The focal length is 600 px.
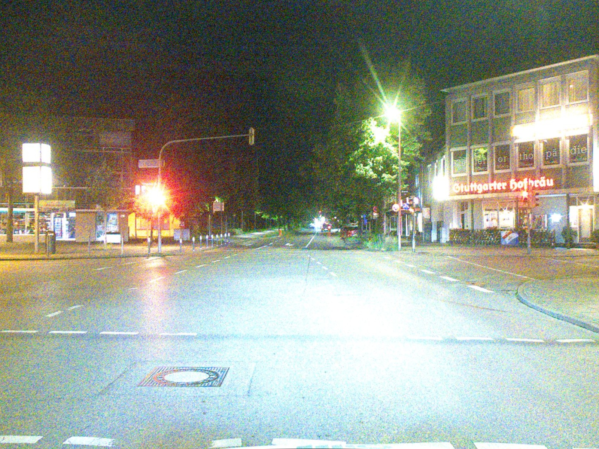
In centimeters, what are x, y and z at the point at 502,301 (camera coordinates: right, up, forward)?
(427, -153, 1260)

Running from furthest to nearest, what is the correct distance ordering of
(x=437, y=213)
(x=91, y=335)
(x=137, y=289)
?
1. (x=437, y=213)
2. (x=137, y=289)
3. (x=91, y=335)

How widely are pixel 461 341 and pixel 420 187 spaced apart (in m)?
44.9

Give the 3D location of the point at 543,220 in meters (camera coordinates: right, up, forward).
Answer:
(15.28, 0.21, 37.48)

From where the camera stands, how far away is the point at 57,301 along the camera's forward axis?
11994mm

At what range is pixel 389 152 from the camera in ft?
127

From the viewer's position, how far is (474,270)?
69.4 feet

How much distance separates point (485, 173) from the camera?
3853 centimetres

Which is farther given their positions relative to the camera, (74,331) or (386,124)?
(386,124)

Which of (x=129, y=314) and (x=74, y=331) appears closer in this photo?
(x=74, y=331)

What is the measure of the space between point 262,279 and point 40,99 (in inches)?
1264

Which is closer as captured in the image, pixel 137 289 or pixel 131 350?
pixel 131 350

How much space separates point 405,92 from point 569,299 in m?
30.8

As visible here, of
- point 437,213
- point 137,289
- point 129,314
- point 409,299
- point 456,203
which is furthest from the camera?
point 437,213

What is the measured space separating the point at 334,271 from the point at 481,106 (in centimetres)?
2349

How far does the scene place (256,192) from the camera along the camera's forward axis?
7077 cm

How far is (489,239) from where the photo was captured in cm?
4077

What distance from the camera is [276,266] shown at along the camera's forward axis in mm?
22488

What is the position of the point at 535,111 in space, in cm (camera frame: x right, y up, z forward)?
(1409, 642, 3568)

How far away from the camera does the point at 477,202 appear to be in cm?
4157

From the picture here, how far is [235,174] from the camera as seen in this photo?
61913mm

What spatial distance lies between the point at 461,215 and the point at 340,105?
41.4 feet

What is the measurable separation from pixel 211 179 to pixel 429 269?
1687 inches
